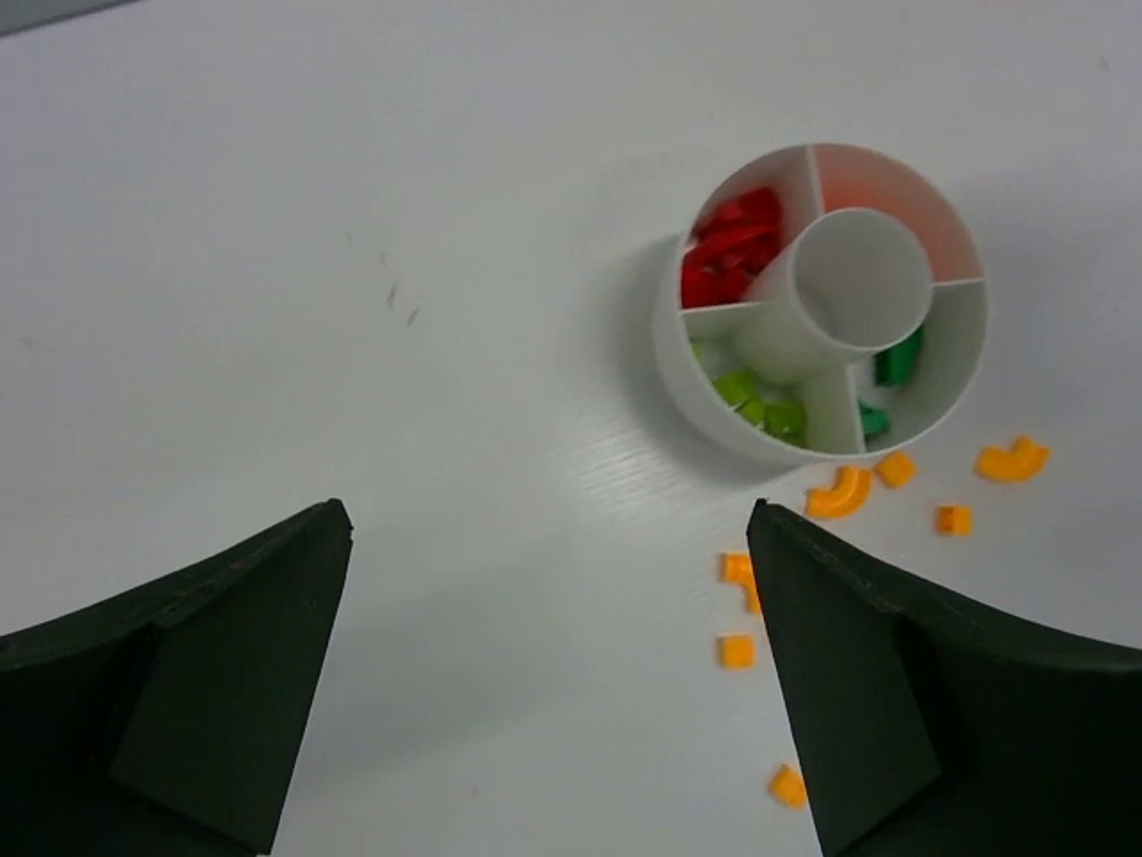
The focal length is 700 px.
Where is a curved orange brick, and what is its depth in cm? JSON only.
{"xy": [839, 491], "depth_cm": 39.5}
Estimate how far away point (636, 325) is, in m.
0.403
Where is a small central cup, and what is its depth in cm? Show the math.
Location: (862, 272)
Endpoints: (761, 377), (909, 228)
Apparent span = sqrt((909 - 761)**2 + (377 - 228)**2) = 210 px
Actual span ~ 9.9 cm
Distance from the camera = focal length * actual span / apparent span = 700 * 9.9 / 210 = 33.0 cm
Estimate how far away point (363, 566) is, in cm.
37.7
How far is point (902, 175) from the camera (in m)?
0.330
